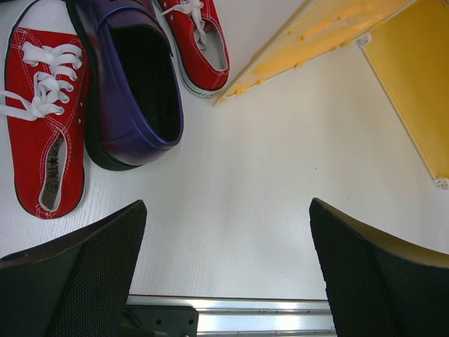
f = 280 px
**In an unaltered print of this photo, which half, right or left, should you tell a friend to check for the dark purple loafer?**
left

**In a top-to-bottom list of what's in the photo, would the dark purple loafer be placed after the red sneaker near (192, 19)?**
yes

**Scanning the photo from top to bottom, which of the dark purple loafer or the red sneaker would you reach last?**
the dark purple loafer

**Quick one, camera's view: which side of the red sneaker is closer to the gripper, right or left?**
right

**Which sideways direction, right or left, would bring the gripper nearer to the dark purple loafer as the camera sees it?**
left

